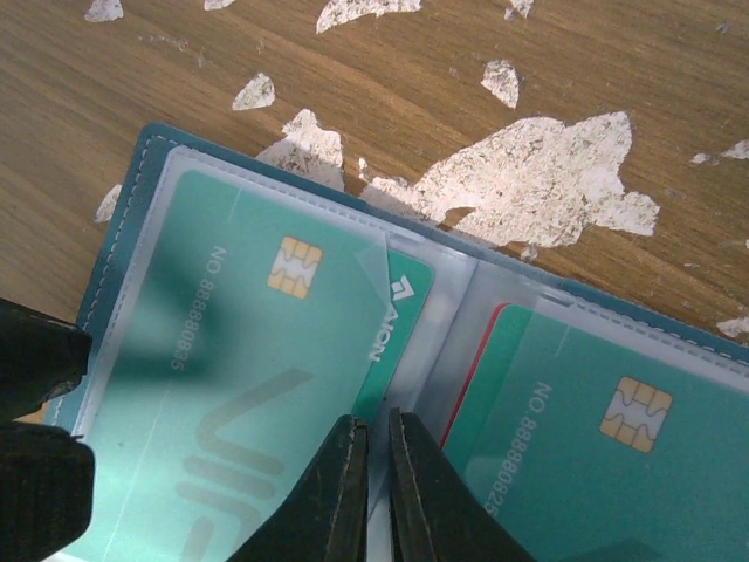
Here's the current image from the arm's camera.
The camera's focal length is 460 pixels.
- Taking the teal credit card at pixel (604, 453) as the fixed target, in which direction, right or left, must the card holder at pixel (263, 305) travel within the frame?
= right
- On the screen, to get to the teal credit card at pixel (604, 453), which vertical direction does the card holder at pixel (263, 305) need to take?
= down
